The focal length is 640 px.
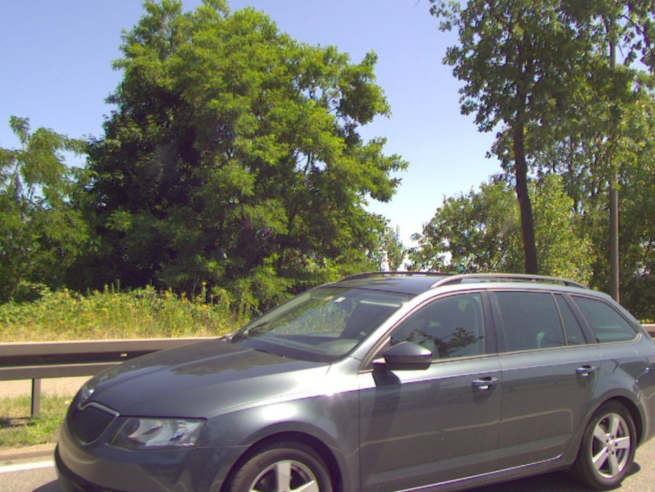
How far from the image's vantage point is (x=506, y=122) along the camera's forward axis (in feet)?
32.3

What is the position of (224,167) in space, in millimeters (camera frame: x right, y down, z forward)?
(-3015, -2173, 18445)

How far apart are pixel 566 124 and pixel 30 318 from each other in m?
12.4

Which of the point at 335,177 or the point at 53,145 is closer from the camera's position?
the point at 53,145

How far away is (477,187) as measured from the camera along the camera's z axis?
27.5m

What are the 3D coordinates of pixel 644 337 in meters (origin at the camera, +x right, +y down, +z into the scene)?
(2.45, 0.69, 5.11)

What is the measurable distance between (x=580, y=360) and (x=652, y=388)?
1.09m

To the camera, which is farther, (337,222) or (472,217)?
(472,217)

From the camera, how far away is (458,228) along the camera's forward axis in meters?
32.6

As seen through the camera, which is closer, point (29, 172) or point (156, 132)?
point (29, 172)

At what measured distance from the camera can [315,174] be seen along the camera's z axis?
67.2 ft

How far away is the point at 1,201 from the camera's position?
17591mm

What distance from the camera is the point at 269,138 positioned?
2023cm

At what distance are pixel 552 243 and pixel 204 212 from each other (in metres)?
10.7

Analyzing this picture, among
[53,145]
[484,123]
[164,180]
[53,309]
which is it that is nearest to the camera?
[484,123]

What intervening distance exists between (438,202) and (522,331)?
23.6 m

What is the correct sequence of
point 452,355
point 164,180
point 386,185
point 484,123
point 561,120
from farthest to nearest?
1. point 386,185
2. point 164,180
3. point 484,123
4. point 561,120
5. point 452,355

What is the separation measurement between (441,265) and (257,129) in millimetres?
12420

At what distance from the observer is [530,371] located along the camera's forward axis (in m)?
4.16

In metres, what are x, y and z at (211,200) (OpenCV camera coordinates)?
(-3.43, -1.28, 18.60)

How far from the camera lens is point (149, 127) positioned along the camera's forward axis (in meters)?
21.3

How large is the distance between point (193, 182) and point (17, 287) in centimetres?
644

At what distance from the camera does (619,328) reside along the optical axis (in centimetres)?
485
